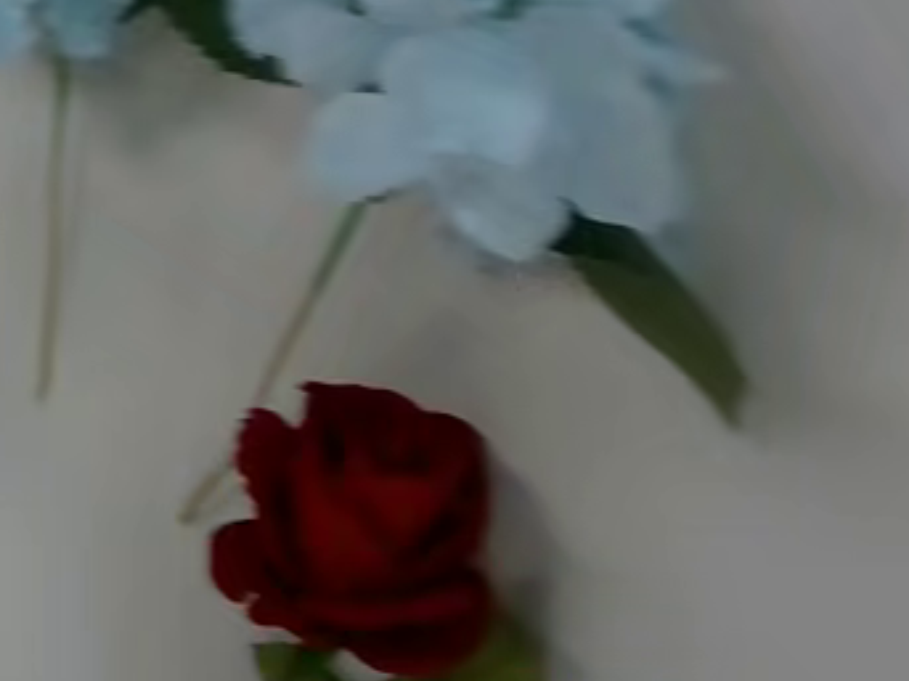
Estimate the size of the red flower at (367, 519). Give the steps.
Physical size ~ 7.7 cm
Edge pixels: (333, 647), (401, 396)
Apparent size = sqrt((401 - 333)**2 + (647 - 396)**2) = 260 px
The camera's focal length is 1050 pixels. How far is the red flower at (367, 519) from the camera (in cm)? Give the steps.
Depth = focal length * physical size / apparent size = 1050 * 7.7 / 260 = 31.1 cm
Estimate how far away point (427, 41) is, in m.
0.215
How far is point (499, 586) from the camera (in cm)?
32.6
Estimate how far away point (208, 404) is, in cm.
42.4
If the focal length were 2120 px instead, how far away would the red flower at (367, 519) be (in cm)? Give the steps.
Depth = focal length * physical size / apparent size = 2120 * 7.7 / 260 = 62.8 cm
